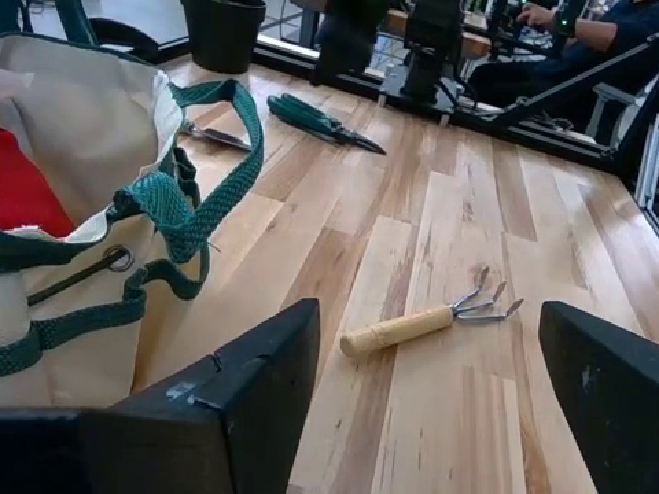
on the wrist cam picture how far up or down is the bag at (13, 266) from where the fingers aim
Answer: Up 0.3in.
